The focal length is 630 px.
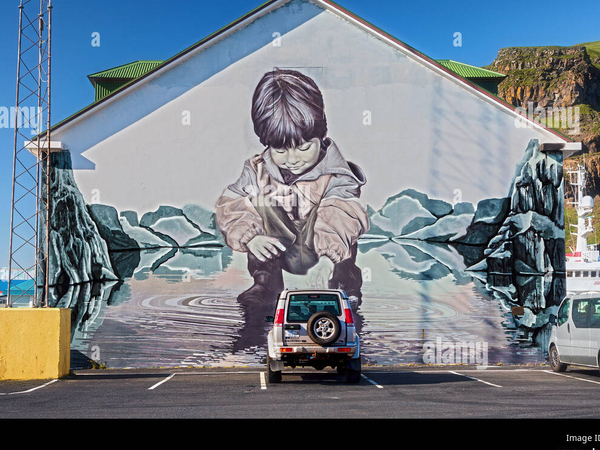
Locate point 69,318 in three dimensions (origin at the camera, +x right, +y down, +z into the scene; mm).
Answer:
(-5493, 2216, 14779)

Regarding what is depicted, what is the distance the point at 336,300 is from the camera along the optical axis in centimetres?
1331

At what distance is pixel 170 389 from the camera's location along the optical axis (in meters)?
12.2

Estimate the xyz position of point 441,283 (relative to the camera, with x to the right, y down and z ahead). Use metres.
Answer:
(3.98, 1.66, 17.87)

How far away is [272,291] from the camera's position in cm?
1736

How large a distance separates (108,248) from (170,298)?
2.24 m

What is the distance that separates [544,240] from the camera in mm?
18359

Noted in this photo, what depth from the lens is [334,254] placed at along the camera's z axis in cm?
1766

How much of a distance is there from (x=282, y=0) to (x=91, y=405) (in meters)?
12.7

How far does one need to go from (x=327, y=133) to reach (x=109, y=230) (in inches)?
265

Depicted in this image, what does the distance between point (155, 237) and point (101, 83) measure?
7.20 meters

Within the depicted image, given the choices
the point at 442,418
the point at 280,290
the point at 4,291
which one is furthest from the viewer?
the point at 4,291

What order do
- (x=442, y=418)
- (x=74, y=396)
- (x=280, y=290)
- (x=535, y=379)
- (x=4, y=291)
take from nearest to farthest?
(x=442, y=418) → (x=74, y=396) → (x=535, y=379) → (x=280, y=290) → (x=4, y=291)

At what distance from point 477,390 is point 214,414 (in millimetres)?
5587

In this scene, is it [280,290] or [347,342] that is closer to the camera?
[347,342]

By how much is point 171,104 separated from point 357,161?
219 inches

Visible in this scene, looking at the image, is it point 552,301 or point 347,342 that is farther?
point 552,301

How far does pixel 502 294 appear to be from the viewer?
18.0 metres

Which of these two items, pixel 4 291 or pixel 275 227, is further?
pixel 4 291

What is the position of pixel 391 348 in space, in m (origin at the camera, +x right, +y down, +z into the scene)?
(2.53, 3.43, 17.62)

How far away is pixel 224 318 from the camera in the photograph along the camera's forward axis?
17216 mm

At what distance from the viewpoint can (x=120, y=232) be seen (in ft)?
57.2

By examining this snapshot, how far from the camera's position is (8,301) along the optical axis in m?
15.0
